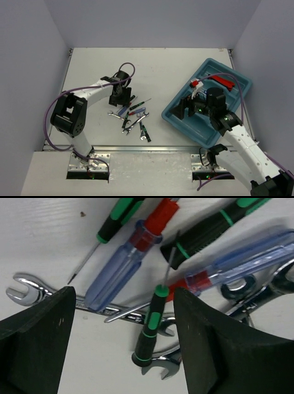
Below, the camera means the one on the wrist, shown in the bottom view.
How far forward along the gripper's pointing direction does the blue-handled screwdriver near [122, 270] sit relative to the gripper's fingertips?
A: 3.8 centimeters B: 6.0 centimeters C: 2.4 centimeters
C
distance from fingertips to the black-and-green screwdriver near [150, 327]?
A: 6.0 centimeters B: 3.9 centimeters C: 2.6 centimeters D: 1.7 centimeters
A
